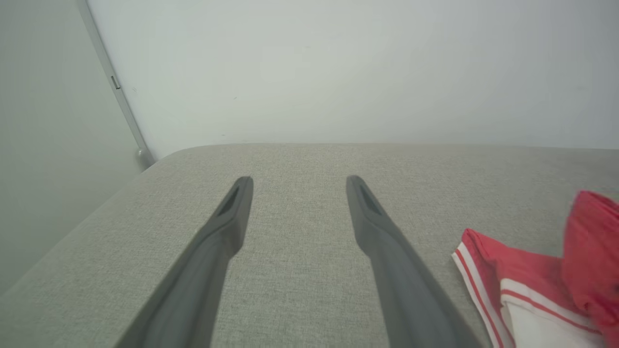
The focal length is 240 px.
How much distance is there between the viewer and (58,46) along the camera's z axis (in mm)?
516

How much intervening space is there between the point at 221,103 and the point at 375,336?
66.7cm

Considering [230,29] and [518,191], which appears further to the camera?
[230,29]

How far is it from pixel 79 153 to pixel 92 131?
68 mm

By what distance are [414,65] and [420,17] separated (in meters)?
0.101

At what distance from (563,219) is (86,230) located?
58.0cm

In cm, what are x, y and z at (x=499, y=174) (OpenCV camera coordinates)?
(27.2, 1.3, 33.2)

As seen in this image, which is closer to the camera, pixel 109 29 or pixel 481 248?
pixel 481 248

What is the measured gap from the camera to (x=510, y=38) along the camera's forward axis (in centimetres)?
50.2

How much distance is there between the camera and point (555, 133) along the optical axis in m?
0.589

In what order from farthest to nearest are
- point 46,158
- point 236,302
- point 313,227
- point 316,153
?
point 46,158 > point 316,153 > point 313,227 > point 236,302

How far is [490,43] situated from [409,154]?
1.193 feet

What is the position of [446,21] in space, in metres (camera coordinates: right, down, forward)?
(0.298, -0.316, 0.504)

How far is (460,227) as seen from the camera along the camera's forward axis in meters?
0.251

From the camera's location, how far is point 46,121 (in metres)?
0.503

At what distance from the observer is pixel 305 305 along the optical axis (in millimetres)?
194

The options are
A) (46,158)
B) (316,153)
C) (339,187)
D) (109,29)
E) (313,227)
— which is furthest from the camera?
(109,29)

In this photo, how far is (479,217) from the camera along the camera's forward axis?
0.857 ft

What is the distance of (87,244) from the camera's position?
272mm

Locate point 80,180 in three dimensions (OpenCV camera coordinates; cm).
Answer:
(-59.5, 3.8, 58.7)

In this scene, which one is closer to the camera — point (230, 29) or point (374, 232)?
point (374, 232)

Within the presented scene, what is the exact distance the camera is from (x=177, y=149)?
79.2 cm

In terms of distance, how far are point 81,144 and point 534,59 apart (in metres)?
1.122
